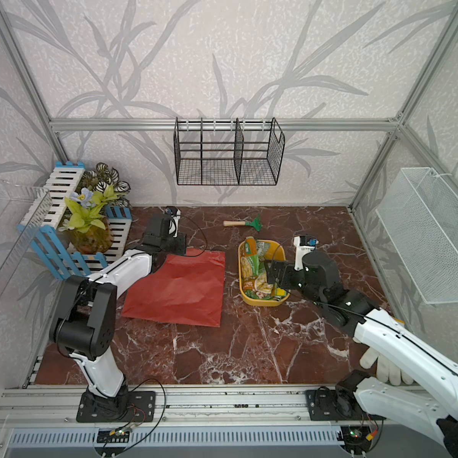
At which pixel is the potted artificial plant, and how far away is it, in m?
(89, 223), 0.850 m
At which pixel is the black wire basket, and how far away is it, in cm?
(207, 151), 106.1 cm
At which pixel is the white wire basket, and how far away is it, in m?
(454, 260), 0.630 m
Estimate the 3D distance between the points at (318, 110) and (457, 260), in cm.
60.7
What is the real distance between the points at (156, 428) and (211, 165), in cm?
86.8
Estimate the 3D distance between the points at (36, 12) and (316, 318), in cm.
119.1
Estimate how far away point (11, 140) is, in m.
0.812
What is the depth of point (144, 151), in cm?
106.8
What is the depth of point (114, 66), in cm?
84.1
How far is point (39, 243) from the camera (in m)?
0.846
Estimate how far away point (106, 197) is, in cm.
92.0
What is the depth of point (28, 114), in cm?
88.3
